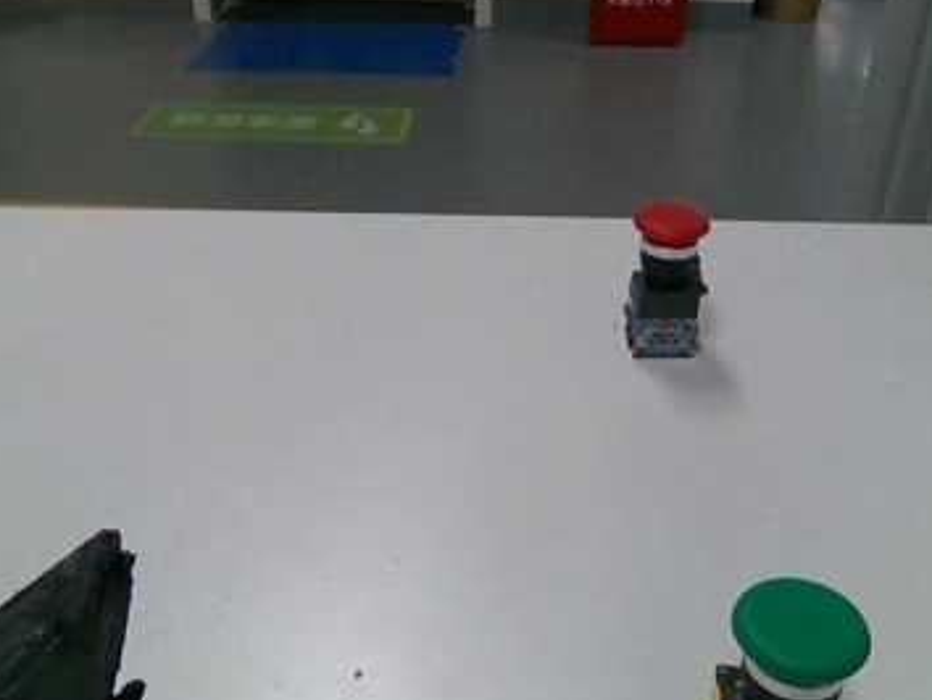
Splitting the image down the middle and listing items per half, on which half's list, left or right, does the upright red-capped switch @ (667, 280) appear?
right
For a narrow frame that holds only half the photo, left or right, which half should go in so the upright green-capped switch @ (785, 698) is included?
right
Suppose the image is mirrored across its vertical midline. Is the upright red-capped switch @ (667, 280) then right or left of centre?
left
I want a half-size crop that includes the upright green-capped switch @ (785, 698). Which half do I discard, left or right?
left
